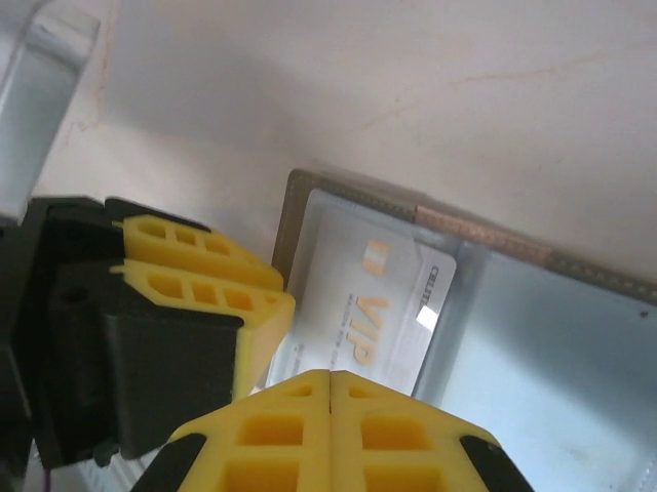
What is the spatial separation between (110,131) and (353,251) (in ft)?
0.73

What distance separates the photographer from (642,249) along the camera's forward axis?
0.10 metres

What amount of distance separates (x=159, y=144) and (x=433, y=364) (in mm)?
201

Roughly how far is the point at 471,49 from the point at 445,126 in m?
0.03

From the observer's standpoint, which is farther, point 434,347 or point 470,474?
point 434,347

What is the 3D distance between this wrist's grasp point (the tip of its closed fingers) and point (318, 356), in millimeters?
72

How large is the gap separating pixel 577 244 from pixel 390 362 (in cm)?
7.0

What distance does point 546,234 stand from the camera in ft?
0.39

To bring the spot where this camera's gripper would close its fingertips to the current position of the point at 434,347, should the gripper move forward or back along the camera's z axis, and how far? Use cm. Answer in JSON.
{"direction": "forward", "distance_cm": 3.6}

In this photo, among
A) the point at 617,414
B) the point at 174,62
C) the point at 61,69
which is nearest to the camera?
the point at 61,69

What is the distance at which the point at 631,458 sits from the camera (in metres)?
0.10

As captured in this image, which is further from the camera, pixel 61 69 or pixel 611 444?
pixel 611 444

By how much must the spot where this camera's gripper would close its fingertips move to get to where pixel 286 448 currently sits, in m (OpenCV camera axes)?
(-0.007, -0.003, -0.034)

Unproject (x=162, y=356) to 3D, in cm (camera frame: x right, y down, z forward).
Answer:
(-4.3, 2.9, 10.5)

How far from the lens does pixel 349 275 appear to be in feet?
0.51

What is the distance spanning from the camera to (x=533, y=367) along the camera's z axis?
0.369 ft

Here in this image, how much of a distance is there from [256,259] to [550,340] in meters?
0.11

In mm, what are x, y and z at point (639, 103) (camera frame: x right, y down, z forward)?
(80, -37, 103)

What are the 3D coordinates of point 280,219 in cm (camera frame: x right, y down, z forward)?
(-2.1, -1.2, 18.3)

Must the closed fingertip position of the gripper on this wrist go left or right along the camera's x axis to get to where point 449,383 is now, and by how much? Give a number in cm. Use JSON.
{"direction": "right", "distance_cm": 3.7}

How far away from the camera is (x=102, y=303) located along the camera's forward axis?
0.10m

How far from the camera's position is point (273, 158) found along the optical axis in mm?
184

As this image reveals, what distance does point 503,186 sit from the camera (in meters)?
0.12

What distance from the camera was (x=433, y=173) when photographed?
13.7 centimetres

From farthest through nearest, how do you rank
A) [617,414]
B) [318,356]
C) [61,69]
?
1. [318,356]
2. [617,414]
3. [61,69]

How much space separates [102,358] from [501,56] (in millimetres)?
142

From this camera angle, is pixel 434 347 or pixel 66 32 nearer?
pixel 66 32
